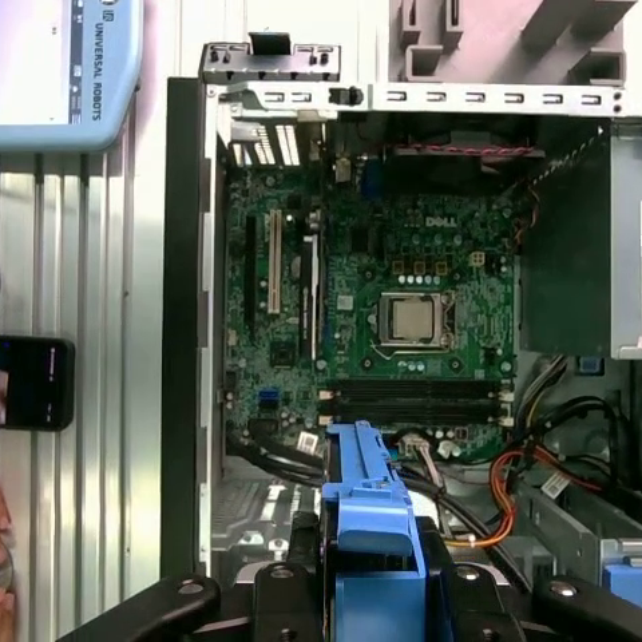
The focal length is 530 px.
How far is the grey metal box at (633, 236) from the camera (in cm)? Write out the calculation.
Real size ≈ 13.5 cm
Opposite edges: (633, 129), (633, 357)
Size in pixels = 357 - 129 = 228 px
Depth = focal length * real size / size in pixels = 530 * 13.5 / 228 = 31.4 cm
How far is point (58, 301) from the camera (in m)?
0.461
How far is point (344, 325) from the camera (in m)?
0.446
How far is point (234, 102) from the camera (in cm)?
32.0
